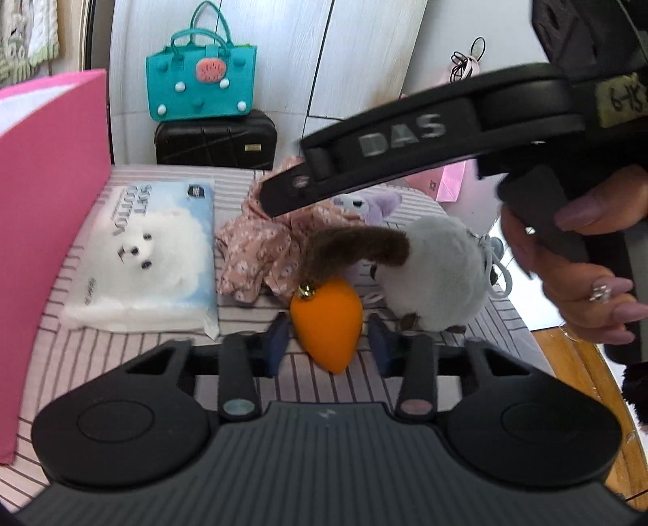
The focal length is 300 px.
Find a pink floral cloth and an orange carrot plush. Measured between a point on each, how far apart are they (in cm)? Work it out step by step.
Pink floral cloth: pixel (262, 249), depth ≈ 15.8 cm
Orange carrot plush: pixel (327, 313), depth ≈ 15.0 cm
Difference in the image plane ≈ 4.7 cm
Depth difference = 15.8 - 15.0 = 0.8 cm
Straight-line distance = √(difference in the image plane² + depth difference²) = √(4.7² + 0.8²) = 4.8 cm
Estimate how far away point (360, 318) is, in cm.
15.9
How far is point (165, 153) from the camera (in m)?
0.708
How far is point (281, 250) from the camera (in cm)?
15.9
